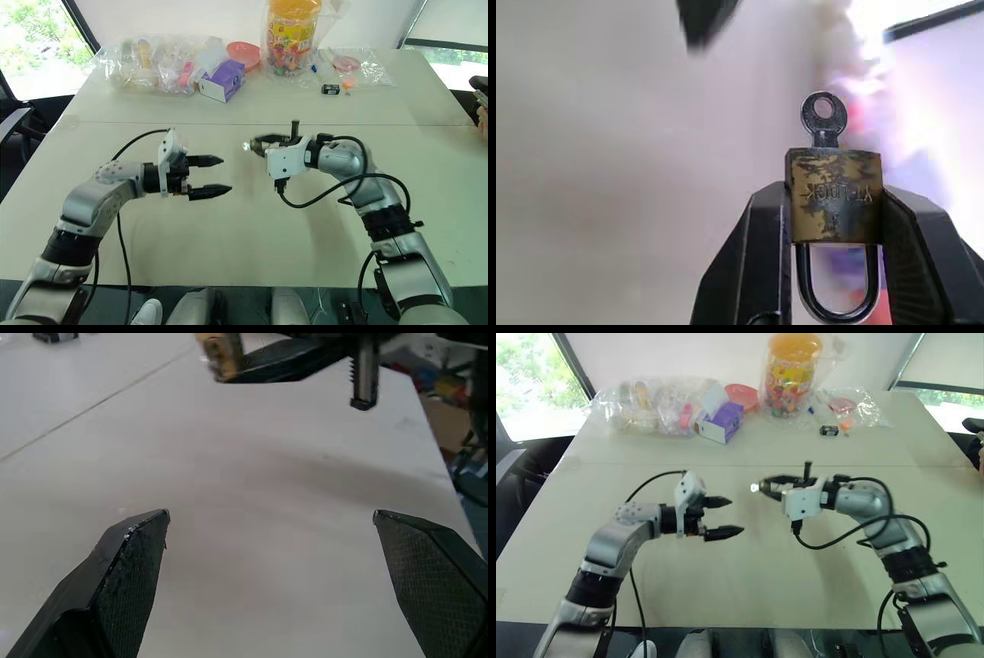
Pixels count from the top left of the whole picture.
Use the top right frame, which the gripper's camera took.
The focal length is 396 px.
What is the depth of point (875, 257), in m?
0.100
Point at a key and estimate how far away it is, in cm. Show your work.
Pixel: (823, 121)
Endpoints: (800, 118), (845, 120)
Size in the image = sqrt((845 - 800)^2 + (120 - 118)^2) = 45 px
Real size: about 1.4 cm
Distance from the camera = focal length * real size / size in the image = 396 * 1.4 / 45 = 12.3 cm
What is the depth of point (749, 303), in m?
0.060
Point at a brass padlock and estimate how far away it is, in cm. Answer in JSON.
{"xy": [836, 197], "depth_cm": 9.5}
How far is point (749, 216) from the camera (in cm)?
8.0
